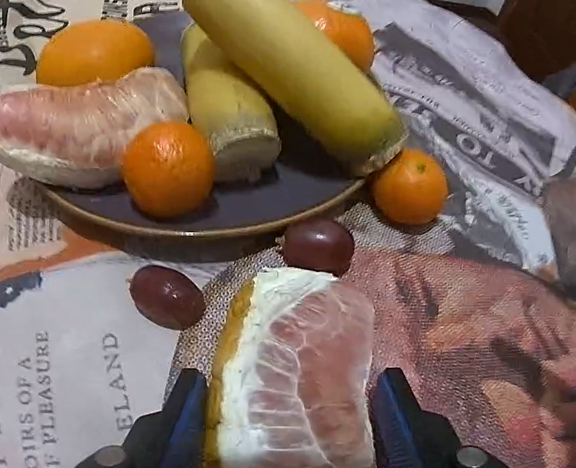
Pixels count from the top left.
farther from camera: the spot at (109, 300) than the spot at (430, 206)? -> no
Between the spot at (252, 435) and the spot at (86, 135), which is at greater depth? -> spot at (86, 135)
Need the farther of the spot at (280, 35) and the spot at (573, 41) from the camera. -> spot at (573, 41)
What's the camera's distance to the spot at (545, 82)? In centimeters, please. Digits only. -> 149.4
